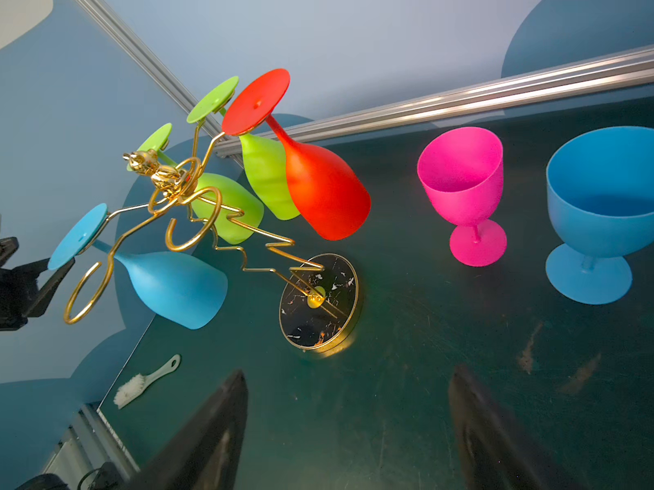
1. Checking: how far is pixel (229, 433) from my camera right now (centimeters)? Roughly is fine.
9 cm.
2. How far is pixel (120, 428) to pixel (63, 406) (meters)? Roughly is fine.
0.21 m.
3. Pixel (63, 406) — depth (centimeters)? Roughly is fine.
70 cm.
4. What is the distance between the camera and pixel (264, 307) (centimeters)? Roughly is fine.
56 cm.
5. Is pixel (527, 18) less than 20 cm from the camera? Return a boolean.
False
